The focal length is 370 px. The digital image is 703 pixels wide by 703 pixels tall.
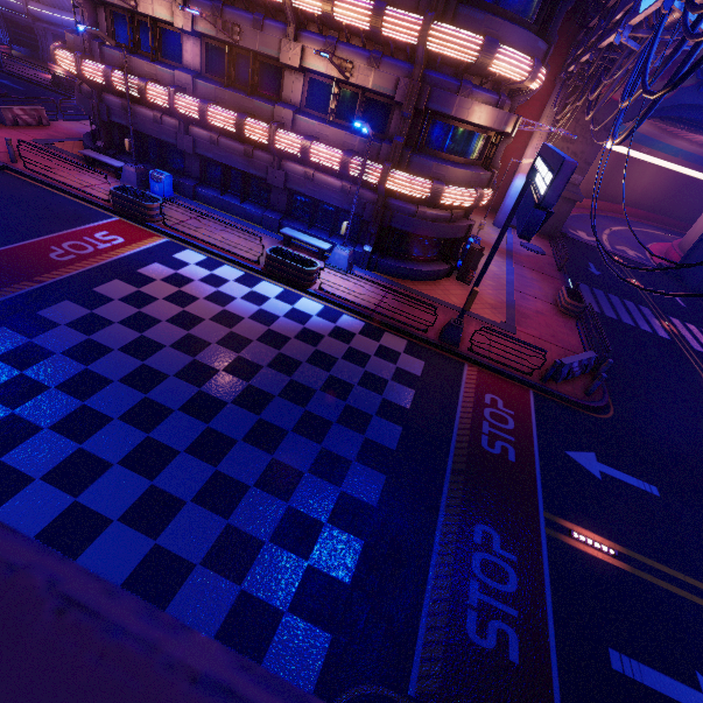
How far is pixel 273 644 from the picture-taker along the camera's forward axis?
625 centimetres

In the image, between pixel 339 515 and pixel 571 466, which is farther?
pixel 571 466

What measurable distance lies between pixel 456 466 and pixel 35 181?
2182cm

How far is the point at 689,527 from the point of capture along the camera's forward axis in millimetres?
10571

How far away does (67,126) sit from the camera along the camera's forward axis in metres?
24.1

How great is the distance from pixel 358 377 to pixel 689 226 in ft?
261

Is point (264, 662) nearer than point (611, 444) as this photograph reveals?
Yes

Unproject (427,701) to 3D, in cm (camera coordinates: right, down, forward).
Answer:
(126, 580, 614)

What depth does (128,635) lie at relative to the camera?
0.25 m

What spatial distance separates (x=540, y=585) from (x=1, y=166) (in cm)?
2617

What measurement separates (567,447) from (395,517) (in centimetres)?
693

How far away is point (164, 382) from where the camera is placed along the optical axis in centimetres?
1005

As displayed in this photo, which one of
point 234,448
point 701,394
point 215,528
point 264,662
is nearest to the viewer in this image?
point 264,662

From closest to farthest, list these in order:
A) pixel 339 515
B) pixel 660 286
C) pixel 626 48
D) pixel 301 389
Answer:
pixel 339 515 < pixel 301 389 < pixel 626 48 < pixel 660 286

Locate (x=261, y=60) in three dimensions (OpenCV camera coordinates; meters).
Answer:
(-3.79, -12.36, 15.94)

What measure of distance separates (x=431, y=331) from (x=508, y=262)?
13117 millimetres

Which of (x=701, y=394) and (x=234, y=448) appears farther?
(x=701, y=394)

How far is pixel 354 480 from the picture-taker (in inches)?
358

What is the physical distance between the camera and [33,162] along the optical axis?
60.8 ft

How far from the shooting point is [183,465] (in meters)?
8.34

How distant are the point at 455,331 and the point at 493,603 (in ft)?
30.3

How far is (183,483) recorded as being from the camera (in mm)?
8034

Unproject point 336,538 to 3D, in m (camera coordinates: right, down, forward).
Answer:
(-0.31, 3.96, 7.90)
